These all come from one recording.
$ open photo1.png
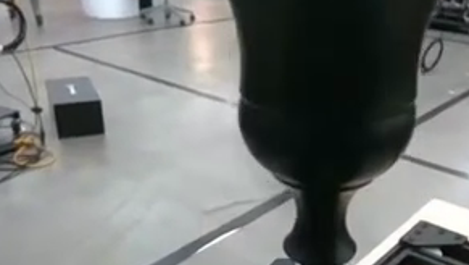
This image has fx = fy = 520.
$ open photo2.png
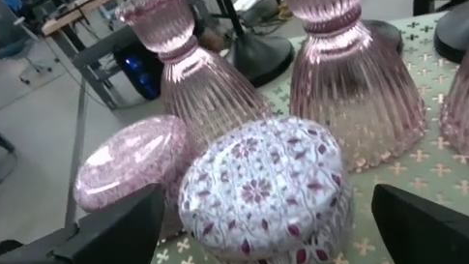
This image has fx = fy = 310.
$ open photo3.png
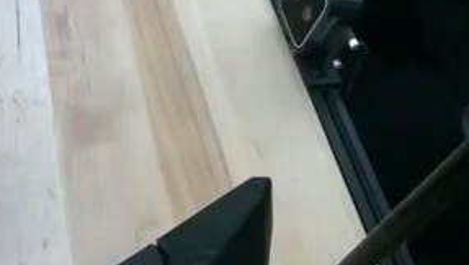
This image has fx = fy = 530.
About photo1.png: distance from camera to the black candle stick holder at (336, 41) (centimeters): 7
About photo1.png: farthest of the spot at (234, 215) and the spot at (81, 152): spot at (81, 152)
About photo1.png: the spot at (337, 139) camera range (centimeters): 8
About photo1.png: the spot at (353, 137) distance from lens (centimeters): 8
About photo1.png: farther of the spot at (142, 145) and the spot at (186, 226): spot at (142, 145)
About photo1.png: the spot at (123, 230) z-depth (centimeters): 226
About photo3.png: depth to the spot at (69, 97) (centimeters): 28
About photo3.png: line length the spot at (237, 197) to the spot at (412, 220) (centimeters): 4
